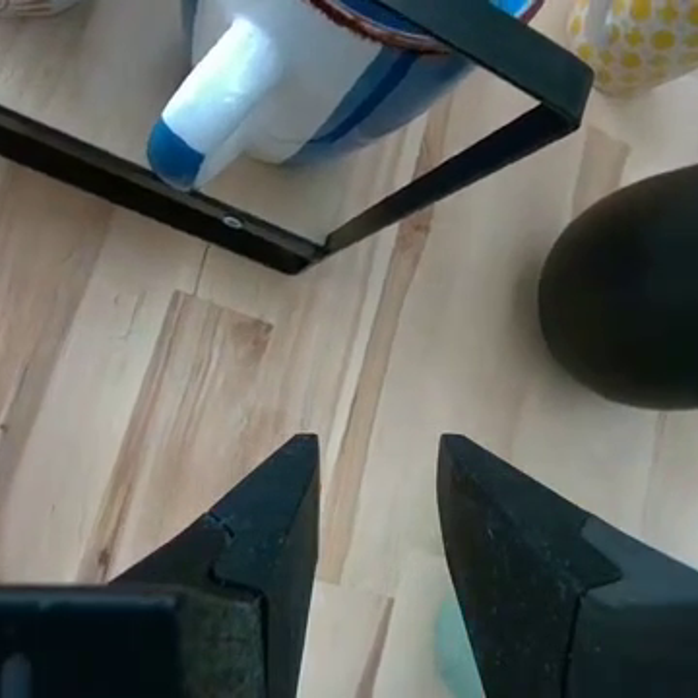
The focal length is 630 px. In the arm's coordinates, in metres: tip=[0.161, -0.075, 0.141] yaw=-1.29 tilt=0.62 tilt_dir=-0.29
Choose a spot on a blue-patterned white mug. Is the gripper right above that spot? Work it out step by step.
Blue-patterned white mug: pixel (318, 70)
Going straight down, the gripper lands at: (221, 462)
Gap right in the image: about -0.005 m (as if seen from straight overhead; perspective puts the point's pixel right of the landing spot)
Gap up in the image: about 0.089 m
Image right, in the arm's axes = (cos(yaw), sin(yaw)) = (cos(-1.29), sin(-1.29)) = (0.277, -0.961)
Image up, in the arm's axes = (-sin(yaw), cos(yaw)) = (0.961, 0.277)
Move = gap right * image right + gap up * image up = -0.005 * (0.277, -0.961) + 0.089 * (0.961, 0.277) = (0.084, 0.029) m
Goal = tip + move = (0.161, -0.075) + (0.084, 0.029) = (0.245, -0.046) m
Distance to move = sqrt(0.084^2 + 0.029^2) = 0.089 m
Lined up (within 0.02 m)? 0.089 >= 0.02, so no
